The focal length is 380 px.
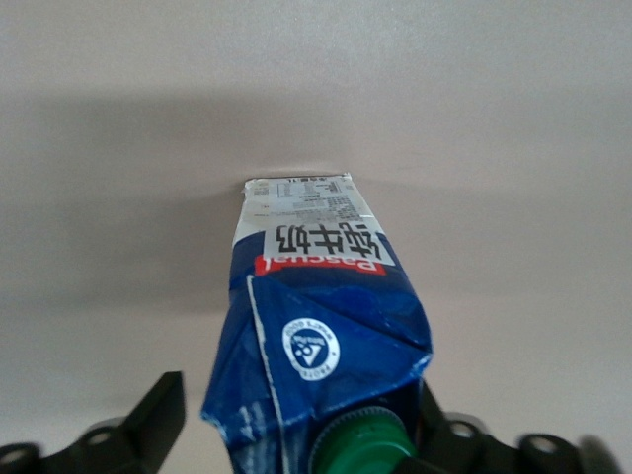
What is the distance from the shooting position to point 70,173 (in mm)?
246

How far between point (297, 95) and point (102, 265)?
0.600ft

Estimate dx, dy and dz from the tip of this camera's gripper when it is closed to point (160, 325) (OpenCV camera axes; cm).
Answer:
(-11.3, 0.8, 13.5)

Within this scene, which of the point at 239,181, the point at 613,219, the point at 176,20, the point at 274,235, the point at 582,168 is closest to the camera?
the point at 274,235

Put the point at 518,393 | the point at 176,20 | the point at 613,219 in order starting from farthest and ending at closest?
the point at 518,393
the point at 613,219
the point at 176,20

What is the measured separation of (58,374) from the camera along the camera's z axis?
12.04 inches

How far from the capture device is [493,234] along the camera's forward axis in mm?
301

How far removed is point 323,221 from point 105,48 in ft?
0.552

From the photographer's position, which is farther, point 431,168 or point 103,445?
point 431,168

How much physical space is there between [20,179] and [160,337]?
0.147m

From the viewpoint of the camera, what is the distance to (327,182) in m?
0.255

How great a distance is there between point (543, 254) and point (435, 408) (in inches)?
9.74

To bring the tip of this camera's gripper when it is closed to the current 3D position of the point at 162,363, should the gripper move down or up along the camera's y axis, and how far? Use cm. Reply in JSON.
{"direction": "down", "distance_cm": 4.4}

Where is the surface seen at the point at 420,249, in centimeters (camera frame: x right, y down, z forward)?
(7.9, 0.8, 29.9)

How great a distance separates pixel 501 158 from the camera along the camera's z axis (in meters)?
0.276

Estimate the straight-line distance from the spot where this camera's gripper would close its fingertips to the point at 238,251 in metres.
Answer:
0.059

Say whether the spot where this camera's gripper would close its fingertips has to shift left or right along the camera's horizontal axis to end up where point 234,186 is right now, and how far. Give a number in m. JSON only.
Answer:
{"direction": "left", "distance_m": 0.047}

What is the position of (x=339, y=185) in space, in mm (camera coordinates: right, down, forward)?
(13, -34, 246)

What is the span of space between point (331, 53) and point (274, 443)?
218 millimetres

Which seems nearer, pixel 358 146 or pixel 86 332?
pixel 358 146

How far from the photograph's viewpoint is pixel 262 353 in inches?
4.26

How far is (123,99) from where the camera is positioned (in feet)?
0.762

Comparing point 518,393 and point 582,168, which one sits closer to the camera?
point 582,168

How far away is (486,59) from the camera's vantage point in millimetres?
248

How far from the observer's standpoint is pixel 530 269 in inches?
12.54

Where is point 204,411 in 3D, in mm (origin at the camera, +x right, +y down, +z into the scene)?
(-31, 47, 103)

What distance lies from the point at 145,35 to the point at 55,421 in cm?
31.9
